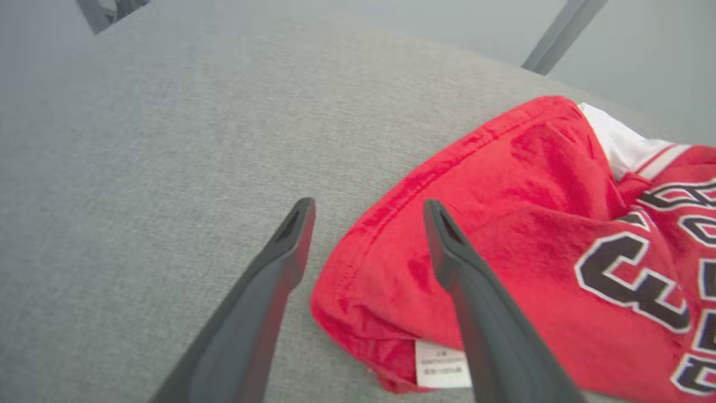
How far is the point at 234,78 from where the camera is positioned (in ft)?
0.787

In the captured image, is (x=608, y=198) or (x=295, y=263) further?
(x=608, y=198)

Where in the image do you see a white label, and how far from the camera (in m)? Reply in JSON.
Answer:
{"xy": [442, 364], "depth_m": 0.142}

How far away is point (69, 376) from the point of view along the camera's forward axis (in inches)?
4.68

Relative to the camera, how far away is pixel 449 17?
59.5 centimetres

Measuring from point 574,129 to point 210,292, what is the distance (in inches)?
12.39

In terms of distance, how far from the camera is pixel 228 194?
178 mm

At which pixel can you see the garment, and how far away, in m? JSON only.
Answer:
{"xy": [503, 224], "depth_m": 0.185}

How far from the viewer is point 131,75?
22.6 cm

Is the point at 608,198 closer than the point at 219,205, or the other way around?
the point at 219,205

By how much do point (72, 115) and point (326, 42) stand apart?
0.768 ft

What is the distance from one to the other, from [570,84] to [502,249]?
0.718 m

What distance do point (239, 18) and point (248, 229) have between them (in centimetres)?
26.3

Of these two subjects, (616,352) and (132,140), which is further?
(132,140)

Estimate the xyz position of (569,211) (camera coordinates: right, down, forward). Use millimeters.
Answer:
(159, 15, 201)

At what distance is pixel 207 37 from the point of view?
0.890 ft

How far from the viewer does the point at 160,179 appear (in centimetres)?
17.6

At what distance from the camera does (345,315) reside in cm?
14.6

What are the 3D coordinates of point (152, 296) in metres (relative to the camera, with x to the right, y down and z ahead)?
(-0.111, 0.057, 0.142)
